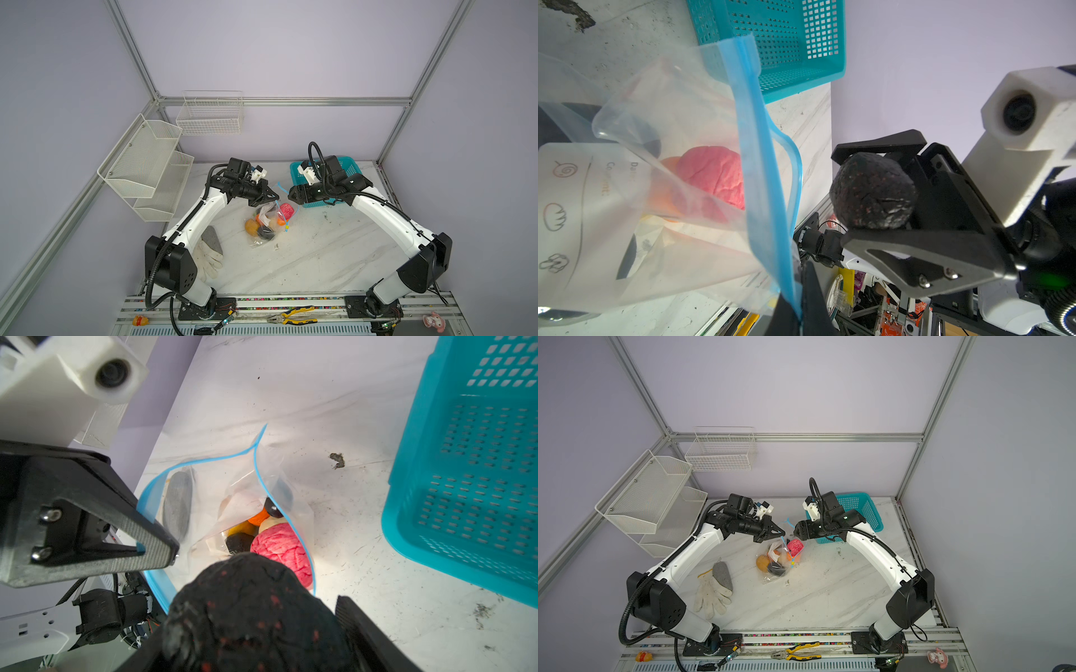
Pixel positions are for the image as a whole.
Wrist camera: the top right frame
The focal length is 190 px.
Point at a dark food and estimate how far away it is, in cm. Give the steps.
Pixel: (873, 195)
Opposite edges: (872, 229), (875, 153)
Size in pixels = √((875 − 872)² + (229 − 153)²) = 76 px
Real size ≈ 4.7 cm
Depth = focal length × real size ÷ size in pixels = 190 × 4.7 ÷ 76 = 11.8 cm
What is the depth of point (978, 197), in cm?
13.9
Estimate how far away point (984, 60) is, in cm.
49.8
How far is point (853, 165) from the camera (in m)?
0.12
